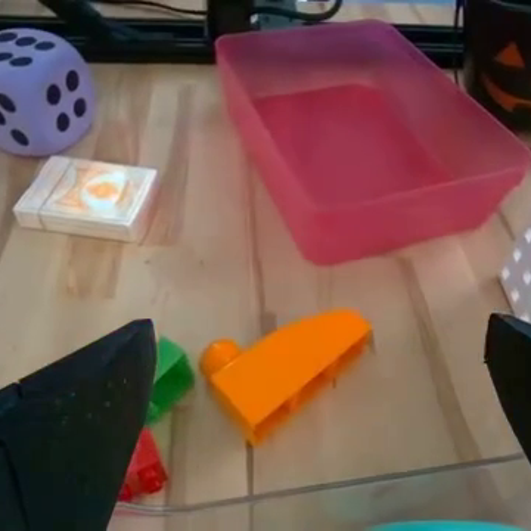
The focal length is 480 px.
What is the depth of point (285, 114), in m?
0.49
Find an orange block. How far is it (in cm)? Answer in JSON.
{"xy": [264, 378], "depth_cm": 26.8}
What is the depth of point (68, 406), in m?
0.07
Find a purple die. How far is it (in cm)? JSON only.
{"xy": [21, 75], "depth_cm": 37.2}
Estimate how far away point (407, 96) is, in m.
0.48
